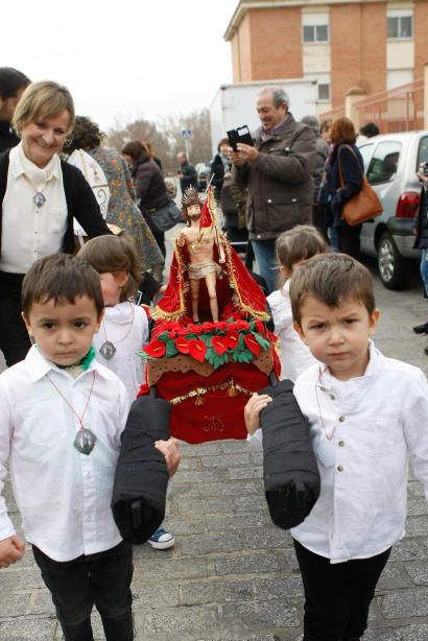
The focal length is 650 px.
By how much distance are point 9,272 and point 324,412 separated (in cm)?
182

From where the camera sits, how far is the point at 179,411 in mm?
2962

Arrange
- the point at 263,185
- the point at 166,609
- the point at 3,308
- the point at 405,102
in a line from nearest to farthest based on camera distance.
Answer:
the point at 166,609 < the point at 3,308 < the point at 263,185 < the point at 405,102

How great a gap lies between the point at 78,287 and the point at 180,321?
3.99 ft

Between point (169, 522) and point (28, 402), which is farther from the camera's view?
point (169, 522)

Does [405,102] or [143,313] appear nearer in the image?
[143,313]

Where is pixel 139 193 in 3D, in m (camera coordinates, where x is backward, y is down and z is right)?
(-8.51, -1.66, -0.98)

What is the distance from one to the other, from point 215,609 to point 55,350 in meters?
1.40

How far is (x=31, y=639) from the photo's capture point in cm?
255

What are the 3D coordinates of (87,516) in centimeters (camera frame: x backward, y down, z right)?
(-207, 63, -41)

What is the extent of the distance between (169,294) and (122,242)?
46 centimetres

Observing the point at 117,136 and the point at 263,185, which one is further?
the point at 117,136

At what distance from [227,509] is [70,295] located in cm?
195

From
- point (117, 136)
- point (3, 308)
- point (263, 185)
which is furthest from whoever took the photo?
point (117, 136)

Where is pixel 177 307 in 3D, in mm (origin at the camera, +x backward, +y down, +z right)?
(-3256, -65, -181)

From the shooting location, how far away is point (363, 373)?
2054mm

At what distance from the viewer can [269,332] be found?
307 cm

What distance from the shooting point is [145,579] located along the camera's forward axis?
2924 millimetres

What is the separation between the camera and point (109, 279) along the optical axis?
299cm

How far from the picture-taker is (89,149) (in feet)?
16.6

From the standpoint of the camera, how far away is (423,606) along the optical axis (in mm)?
2647

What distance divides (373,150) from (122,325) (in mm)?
7172

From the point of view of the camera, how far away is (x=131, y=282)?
311 centimetres
